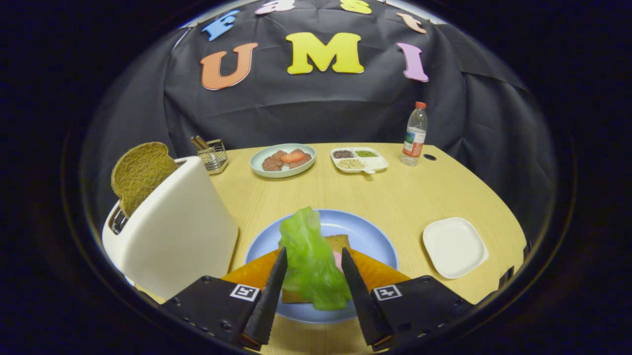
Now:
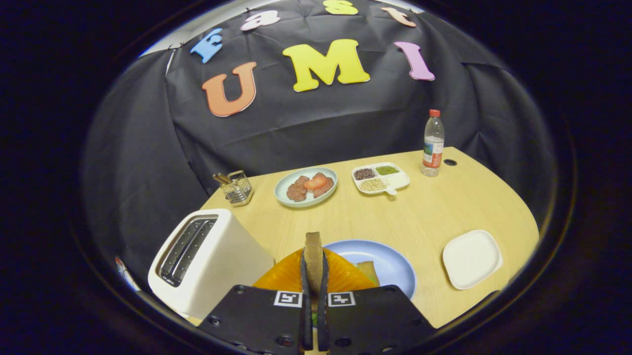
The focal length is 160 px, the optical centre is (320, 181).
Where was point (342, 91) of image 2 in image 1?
[334, 79]
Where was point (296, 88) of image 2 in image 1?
[290, 70]
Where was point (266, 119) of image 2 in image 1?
[254, 95]
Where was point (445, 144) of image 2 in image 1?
[426, 139]
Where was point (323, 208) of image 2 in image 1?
[297, 180]
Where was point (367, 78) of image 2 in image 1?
[361, 70]
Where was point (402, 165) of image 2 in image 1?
[382, 152]
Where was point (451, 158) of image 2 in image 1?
[430, 153]
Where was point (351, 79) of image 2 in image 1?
[345, 69]
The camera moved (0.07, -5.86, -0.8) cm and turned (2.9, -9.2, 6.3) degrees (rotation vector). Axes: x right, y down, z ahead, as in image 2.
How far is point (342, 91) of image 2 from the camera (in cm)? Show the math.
In image 1: (334, 79)
Lens distortion: too large to triangulate
Depth by eye ≈ 61.6 cm
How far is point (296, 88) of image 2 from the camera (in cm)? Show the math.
In image 1: (290, 70)
Lens distortion: too large to triangulate
Depth by eye ≈ 60.4 cm
